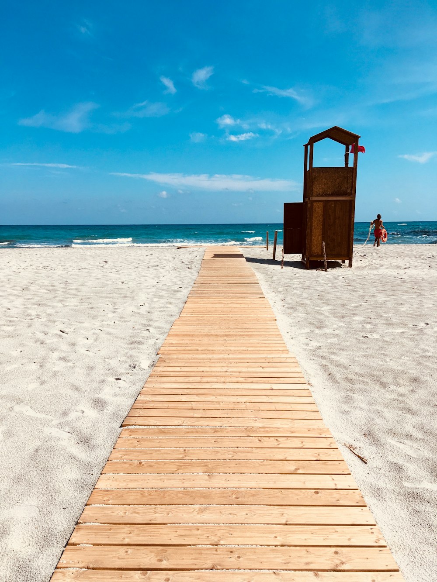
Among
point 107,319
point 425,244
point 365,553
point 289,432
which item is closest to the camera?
point 365,553

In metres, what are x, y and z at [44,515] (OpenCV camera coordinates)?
(-1.00, 1.29, 2.06)

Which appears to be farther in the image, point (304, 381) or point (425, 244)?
point (425, 244)

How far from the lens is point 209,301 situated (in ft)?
21.7

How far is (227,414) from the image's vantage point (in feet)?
9.20

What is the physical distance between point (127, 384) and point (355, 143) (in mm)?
9767

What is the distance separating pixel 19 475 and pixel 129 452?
30.1 inches

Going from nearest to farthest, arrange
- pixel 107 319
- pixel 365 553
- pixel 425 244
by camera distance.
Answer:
1. pixel 365 553
2. pixel 107 319
3. pixel 425 244

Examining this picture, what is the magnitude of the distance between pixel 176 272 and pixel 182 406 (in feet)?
28.0

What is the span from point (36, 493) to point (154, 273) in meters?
9.02

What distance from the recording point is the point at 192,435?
2531 mm

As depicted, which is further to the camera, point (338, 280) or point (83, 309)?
point (338, 280)

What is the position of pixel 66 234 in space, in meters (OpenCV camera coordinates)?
(-22.49, -8.41, 53.25)

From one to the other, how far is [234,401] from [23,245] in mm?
35123

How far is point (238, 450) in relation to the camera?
236 centimetres

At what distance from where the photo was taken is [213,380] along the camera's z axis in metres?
3.38

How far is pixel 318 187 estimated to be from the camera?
1073 cm

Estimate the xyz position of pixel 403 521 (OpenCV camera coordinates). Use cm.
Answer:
(104, 130, 203)

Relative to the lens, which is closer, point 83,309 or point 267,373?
point 267,373

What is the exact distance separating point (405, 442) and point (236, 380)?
144cm

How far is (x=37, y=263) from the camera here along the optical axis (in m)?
13.8

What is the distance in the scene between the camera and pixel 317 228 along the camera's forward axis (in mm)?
11219

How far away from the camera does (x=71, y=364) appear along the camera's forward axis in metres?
4.12
